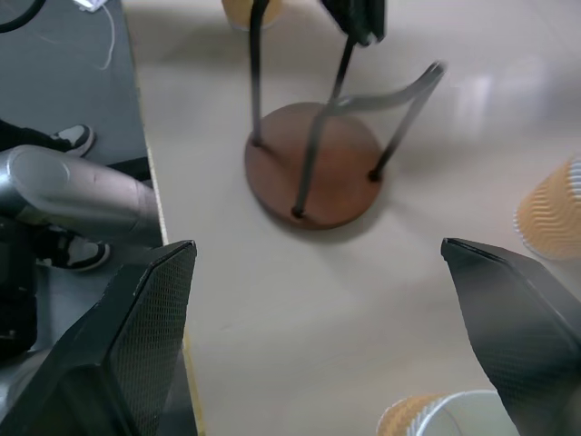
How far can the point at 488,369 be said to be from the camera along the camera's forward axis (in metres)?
0.080

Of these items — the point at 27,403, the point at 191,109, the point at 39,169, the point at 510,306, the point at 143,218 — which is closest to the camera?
the point at 27,403

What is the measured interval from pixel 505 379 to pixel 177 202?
0.232 m

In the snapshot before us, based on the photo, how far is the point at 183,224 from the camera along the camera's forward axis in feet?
0.848

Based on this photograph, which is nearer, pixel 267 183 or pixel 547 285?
pixel 547 285

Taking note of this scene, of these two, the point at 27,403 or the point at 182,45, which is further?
the point at 182,45

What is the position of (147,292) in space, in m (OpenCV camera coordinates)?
(-0.027, 0.015, 0.070)

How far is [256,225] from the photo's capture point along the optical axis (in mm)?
261

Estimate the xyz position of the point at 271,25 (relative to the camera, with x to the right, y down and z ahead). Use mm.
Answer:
(-13, -176, 327)

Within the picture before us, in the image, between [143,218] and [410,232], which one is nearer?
[410,232]

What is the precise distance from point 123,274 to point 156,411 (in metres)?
0.028

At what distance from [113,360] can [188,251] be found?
0.138 ft

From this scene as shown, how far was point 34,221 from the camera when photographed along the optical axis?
0.374 meters

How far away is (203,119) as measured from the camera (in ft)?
0.951

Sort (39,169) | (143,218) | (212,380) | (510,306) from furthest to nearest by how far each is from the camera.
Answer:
(143,218), (39,169), (212,380), (510,306)

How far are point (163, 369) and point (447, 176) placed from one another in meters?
0.262

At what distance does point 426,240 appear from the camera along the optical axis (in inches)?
10.34

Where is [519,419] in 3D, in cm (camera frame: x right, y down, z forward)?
(4.7, 4.0, 7.1)

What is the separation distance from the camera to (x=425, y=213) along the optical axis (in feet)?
0.883

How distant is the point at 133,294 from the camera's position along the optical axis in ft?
0.222

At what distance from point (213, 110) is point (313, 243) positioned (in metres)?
0.137

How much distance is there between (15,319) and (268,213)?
0.248m

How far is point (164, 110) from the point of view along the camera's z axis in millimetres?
292
